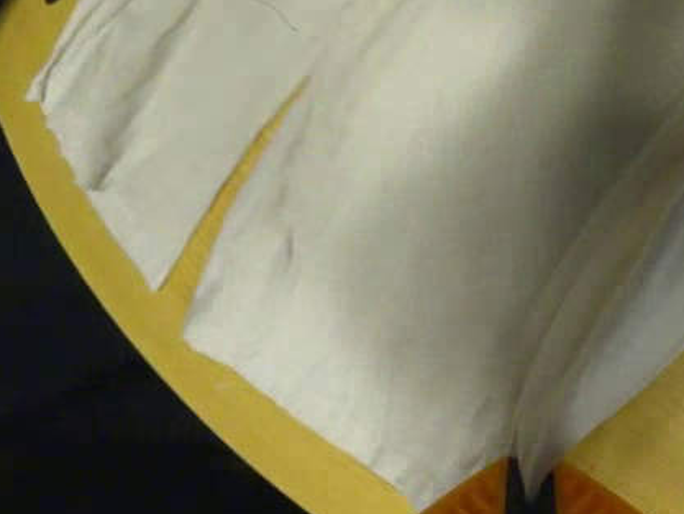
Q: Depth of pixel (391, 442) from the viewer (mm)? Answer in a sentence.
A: Looking through the camera, pixel (391, 442) is about 246 millimeters away.
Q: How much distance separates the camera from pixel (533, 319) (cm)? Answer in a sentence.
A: From the lens, pixel (533, 319) is about 18.7 centimeters away.
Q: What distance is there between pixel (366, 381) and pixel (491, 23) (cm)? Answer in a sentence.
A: The segment joining pixel (366, 381) and pixel (491, 23) has a length of 18.3 centimeters.
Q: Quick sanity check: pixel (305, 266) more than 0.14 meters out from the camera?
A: yes
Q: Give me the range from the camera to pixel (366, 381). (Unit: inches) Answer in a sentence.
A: In camera coordinates, pixel (366, 381) has a depth of 9.6 inches.
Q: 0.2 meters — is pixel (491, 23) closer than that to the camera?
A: yes
